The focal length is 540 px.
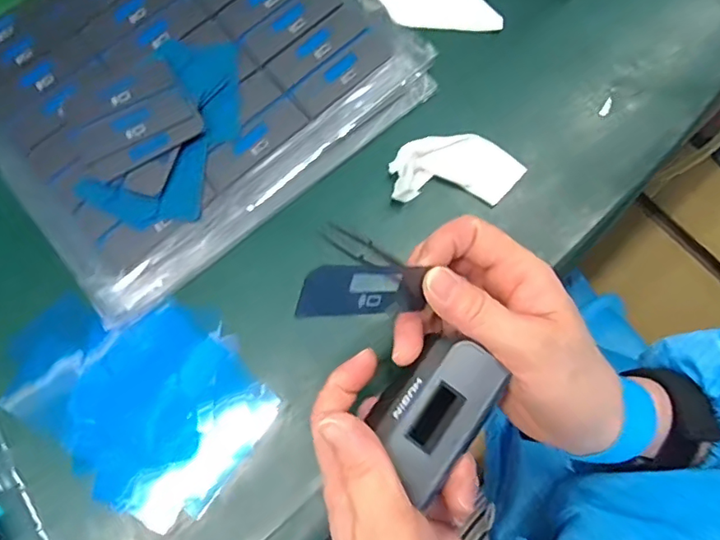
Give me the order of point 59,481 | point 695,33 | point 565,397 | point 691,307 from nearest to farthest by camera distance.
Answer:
point 565,397, point 59,481, point 695,33, point 691,307

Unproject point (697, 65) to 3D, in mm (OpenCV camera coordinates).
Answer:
(228, -139, 363)

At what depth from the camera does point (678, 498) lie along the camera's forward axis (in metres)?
0.24

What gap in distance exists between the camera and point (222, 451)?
1.033 feet

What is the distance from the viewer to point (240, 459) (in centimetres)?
31.2

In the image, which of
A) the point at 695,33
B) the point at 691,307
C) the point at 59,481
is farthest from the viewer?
the point at 691,307

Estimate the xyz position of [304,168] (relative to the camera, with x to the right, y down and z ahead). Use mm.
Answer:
(-36, -66, 345)

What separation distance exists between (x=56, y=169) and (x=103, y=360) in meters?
0.12

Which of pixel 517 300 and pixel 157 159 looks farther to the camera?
pixel 157 159

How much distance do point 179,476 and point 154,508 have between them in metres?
0.02

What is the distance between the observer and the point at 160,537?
0.997 feet

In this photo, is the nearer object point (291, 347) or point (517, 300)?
point (517, 300)

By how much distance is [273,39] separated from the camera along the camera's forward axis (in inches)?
14.09

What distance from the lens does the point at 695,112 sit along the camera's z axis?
35.8cm

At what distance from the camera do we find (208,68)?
34.7 cm

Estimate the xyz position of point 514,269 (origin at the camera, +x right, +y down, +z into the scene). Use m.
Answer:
(0.072, 0.000, 0.252)

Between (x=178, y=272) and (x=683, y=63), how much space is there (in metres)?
0.36

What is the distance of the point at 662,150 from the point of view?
354 mm

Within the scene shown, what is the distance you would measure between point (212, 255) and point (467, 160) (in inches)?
6.82

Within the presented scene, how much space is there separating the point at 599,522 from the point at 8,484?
317 mm

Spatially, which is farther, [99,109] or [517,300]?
[99,109]

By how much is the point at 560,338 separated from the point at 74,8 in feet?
1.23

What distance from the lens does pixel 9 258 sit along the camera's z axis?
347 mm
